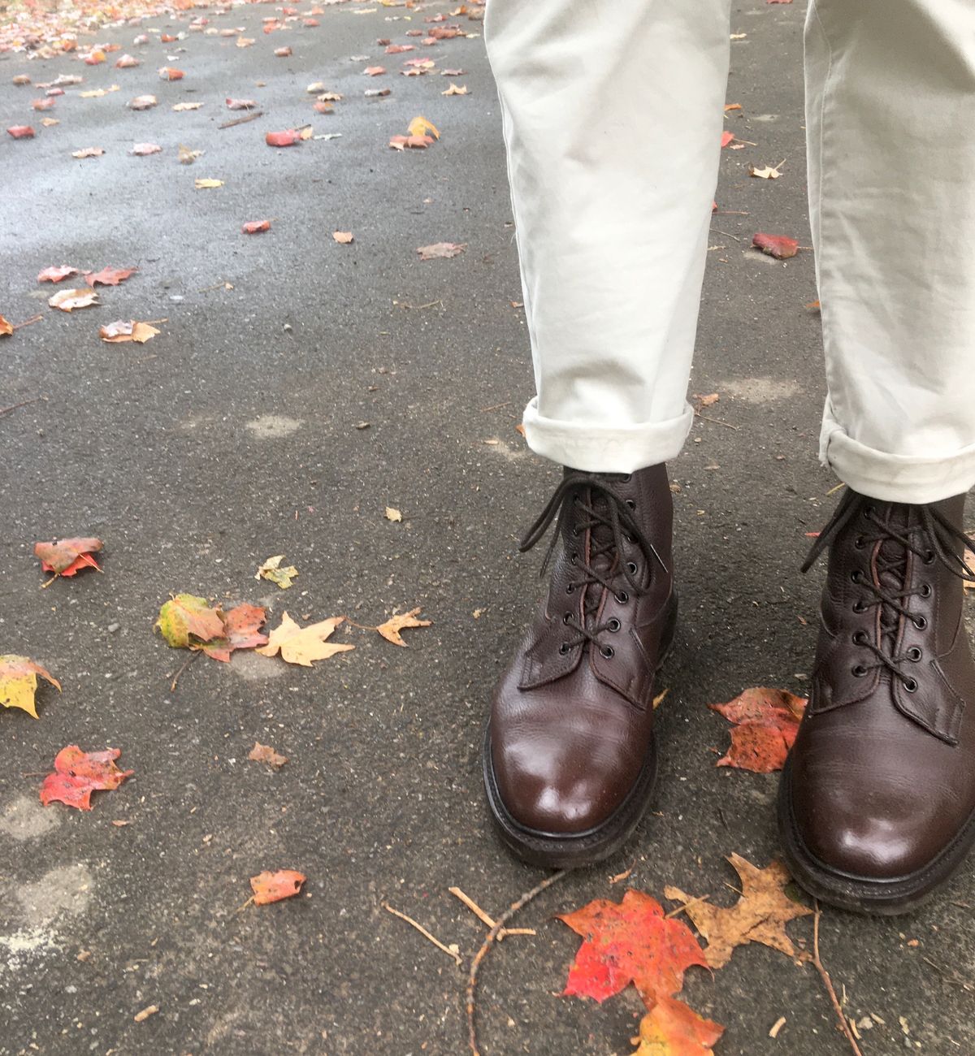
Camera distance of the brown leather boot at (585, 674)? Measure in inches. No need to be exact. Leave out the unit.
41

What's the depth of the fallen leaf at (746, 912) in this frame? Measure in inches. No need to be exact. Leave out the unit.
39

Say the depth of the point at (618, 369). Measure in inches. No need to be exact. Leave out the unit.
39

Estimate how far the brown leather boot at (585, 674) lies from the fallen leaf at (746, 912) in the physical scene. Measure in inches. No need to be exact. Leave out the unit.
8

Which of these two is further from the camera: the point at (249, 539), the point at (946, 310)?
point at (249, 539)

Tell me if the boot toe at (561, 780) is beyond 20 inches from the camera. (yes/no)
yes

